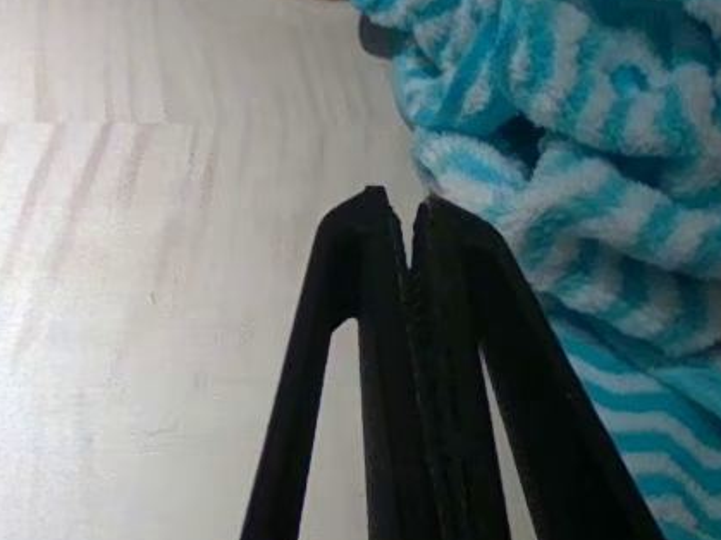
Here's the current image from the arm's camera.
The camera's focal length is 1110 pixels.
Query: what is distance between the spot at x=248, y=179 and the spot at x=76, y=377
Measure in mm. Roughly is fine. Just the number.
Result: 112
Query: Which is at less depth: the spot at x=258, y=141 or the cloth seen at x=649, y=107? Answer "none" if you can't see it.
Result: cloth seen at x=649, y=107
